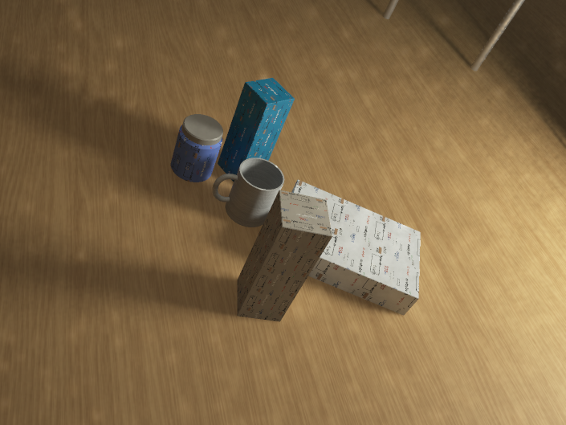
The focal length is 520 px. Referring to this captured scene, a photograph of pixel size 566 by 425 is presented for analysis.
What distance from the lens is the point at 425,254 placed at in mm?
1072

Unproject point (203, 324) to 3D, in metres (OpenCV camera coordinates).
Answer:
(-0.120, 0.170, 0.788)

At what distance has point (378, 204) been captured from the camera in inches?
44.63

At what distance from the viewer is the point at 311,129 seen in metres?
1.24

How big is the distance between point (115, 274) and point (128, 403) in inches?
7.97

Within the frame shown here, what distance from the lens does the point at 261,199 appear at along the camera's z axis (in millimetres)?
906

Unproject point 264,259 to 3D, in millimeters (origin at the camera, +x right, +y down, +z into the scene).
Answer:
(-26, 66, 724)

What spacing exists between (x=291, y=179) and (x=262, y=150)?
0.13m

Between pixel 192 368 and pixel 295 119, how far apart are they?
0.70 metres

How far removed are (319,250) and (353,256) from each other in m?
0.22

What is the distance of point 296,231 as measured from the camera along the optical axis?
68.0cm

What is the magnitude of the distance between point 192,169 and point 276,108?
0.627ft

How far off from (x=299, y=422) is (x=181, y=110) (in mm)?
693

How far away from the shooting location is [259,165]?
0.95 m

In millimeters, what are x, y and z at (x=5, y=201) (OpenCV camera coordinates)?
(-435, -18, 820)

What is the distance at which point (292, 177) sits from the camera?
109.8cm

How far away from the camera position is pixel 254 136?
938 mm

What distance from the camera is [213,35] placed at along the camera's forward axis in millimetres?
1394
